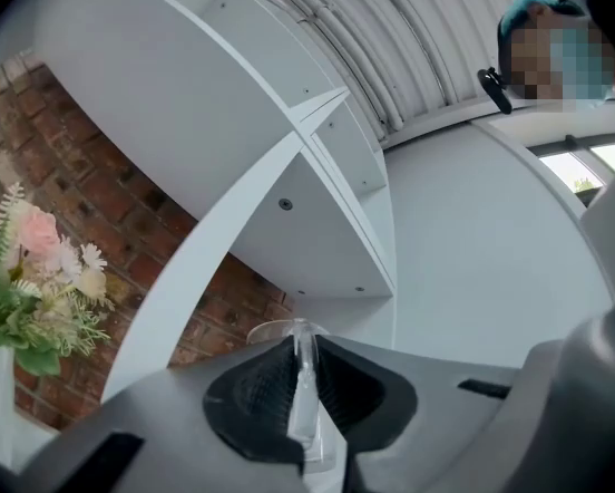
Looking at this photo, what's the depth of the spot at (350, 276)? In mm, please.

247

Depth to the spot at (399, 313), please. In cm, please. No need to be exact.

54

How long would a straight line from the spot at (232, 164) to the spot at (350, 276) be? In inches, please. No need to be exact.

8

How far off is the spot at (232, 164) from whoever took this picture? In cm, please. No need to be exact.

16

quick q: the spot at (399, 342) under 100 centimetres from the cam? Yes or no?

Yes.

